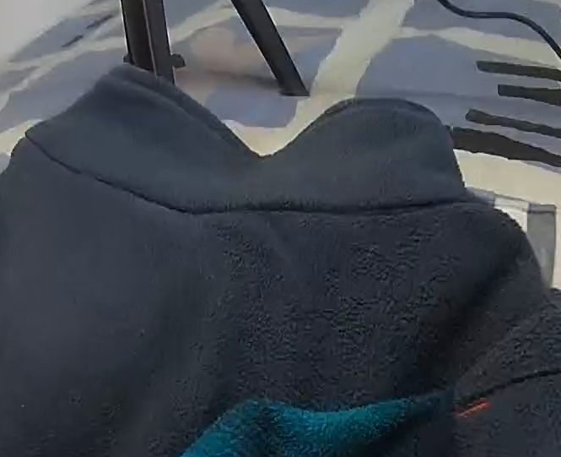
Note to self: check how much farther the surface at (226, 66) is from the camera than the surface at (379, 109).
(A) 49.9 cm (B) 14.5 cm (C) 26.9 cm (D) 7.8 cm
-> B
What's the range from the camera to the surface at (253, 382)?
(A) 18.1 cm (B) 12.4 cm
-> B
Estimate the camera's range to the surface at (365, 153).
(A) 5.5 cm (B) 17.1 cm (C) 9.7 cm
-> B
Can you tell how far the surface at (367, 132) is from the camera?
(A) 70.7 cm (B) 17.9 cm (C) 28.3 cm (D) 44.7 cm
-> B
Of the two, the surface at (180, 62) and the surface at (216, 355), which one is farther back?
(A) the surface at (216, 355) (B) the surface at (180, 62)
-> B
